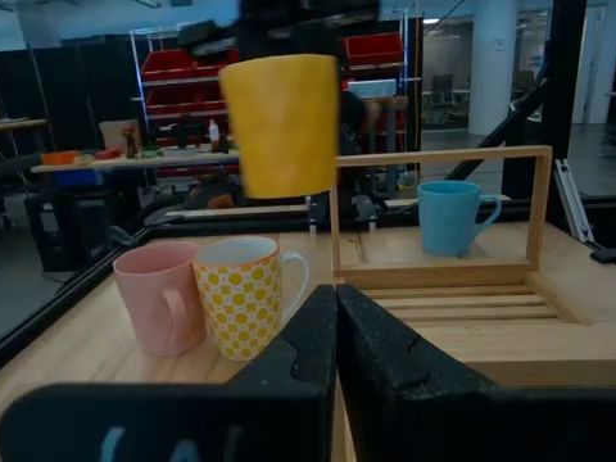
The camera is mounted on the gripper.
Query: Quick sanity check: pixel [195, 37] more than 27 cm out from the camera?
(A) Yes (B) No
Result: A
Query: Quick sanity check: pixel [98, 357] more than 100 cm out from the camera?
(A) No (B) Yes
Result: A
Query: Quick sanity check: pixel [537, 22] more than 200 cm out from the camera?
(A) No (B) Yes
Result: B
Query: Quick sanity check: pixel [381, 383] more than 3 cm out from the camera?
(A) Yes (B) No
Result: A
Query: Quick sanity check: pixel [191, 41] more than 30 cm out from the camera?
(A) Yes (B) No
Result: A
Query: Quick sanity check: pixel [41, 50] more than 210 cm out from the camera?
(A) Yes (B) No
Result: A
